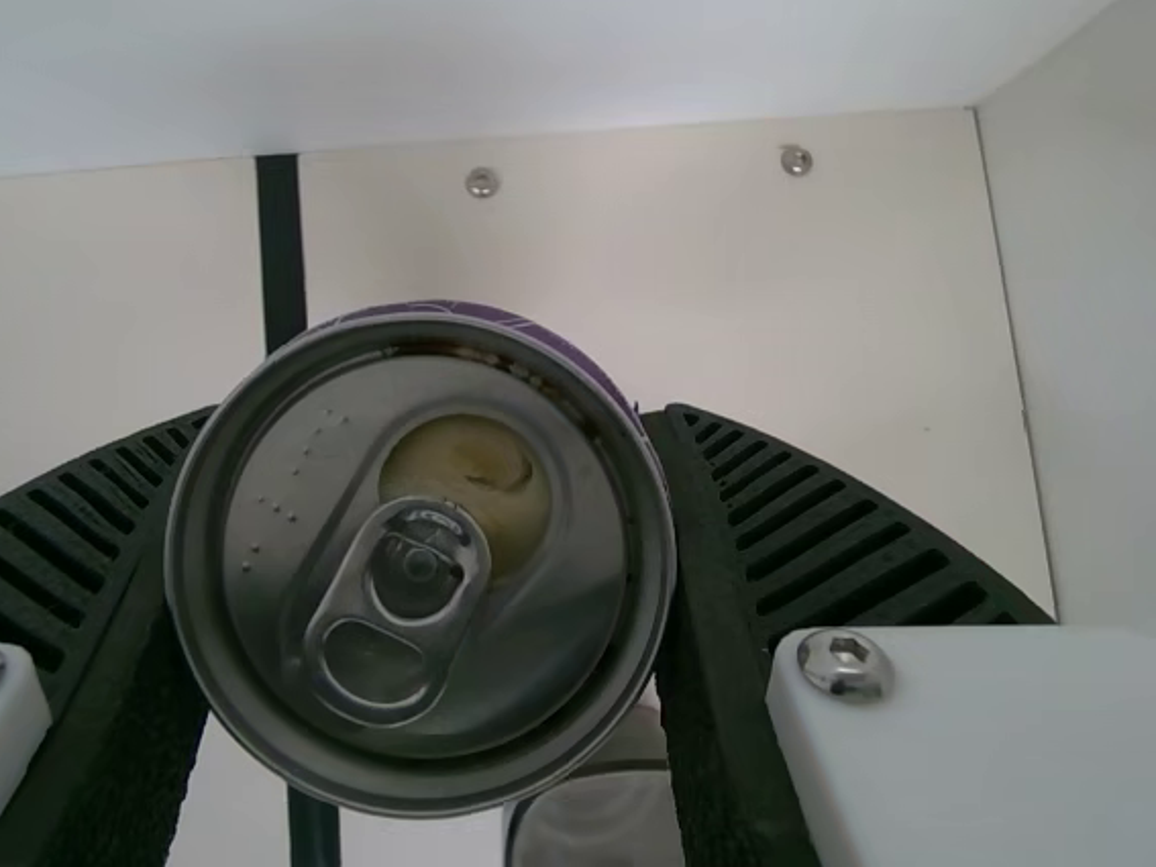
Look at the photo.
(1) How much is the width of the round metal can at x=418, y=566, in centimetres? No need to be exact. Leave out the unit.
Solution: 5
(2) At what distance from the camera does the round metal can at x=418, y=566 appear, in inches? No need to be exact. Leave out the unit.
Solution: 3
